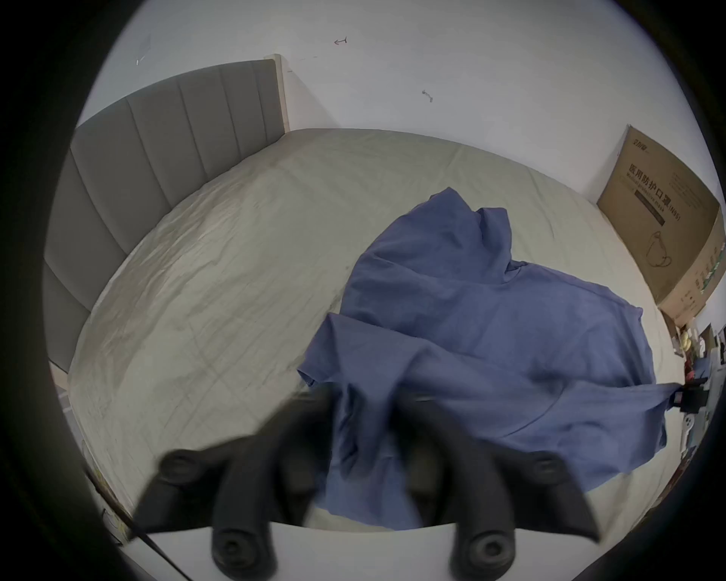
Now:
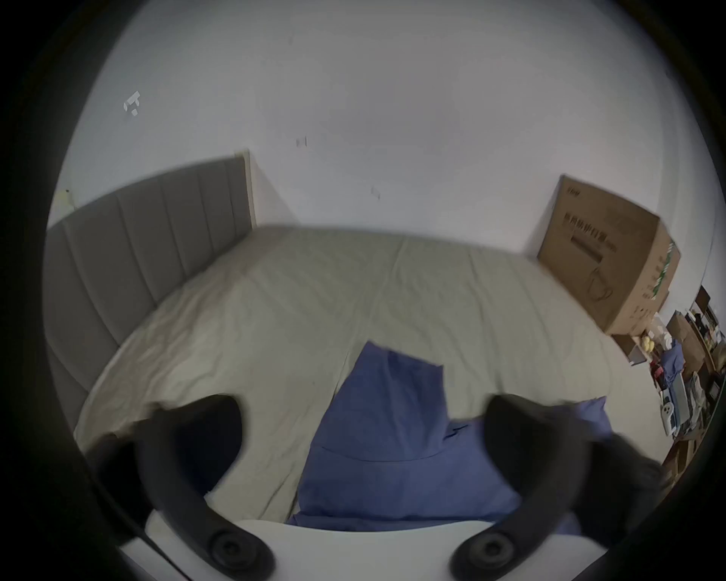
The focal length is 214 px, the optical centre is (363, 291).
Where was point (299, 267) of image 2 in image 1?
[338, 157]
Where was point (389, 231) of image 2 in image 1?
[442, 138]
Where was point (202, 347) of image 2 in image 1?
[212, 235]
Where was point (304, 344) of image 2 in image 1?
[339, 224]
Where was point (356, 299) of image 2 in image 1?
[407, 185]
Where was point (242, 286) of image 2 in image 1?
[268, 175]
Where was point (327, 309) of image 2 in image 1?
[371, 191]
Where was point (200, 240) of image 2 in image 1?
[224, 140]
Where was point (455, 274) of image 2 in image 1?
[518, 186]
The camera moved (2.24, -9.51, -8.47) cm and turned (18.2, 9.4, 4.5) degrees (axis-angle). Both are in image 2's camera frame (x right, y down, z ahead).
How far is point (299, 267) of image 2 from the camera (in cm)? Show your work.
Same point in image 1: (338, 157)
Lens distortion: too large to triangulate
Estimated depth ≈ 61.3 cm
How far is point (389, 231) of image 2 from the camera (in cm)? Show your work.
Same point in image 1: (442, 138)
Lens distortion: too large to triangulate
Estimated depth ≈ 91.7 cm
